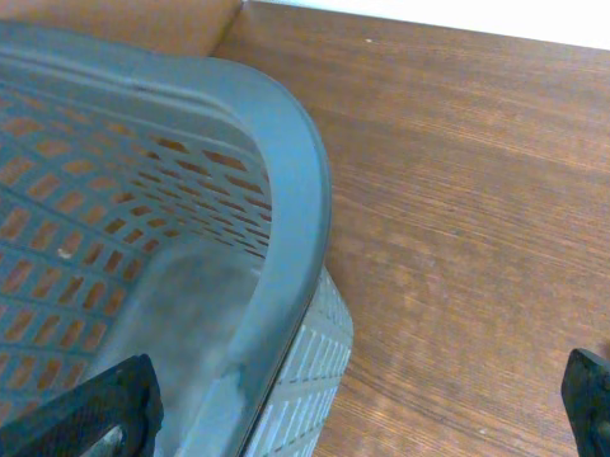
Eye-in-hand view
Input: Looking at the image, is the grey perforated plastic basket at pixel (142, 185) situated on the gripper's left or right?
Output: left
Input: What's the camera's distance to the grey perforated plastic basket? In centimeters, please.
Output: 31.4 cm
